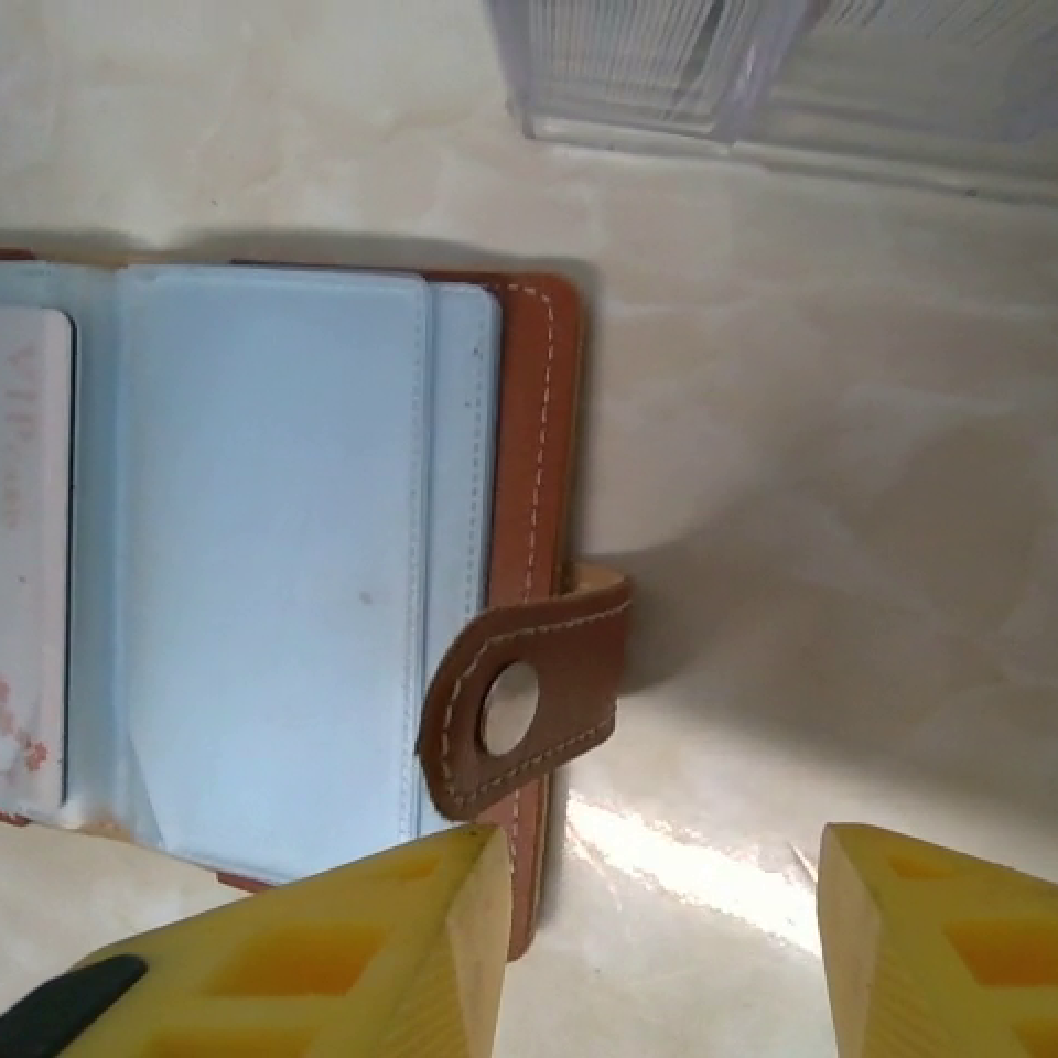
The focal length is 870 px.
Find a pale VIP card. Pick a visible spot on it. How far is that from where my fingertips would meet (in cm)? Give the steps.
Where the fingertips would meet: pixel (665, 866), depth ≈ 9.3 cm
Pale VIP card: pixel (9, 351), depth ≈ 14.3 cm
Forward = object depth − fingertip depth = 14.3 − 9.3 = 5.0 cm
Right of the fingertips ≈ -10.9 cm
Down from the fingertips ≈ -6.7 cm
Total distance = √(forward² + right² + down²) = √(5.0² + (-10.9)² + (-6.7)²) = 13.7 cm
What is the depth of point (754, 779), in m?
0.124
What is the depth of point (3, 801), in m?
0.153
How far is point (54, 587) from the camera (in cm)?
14.5
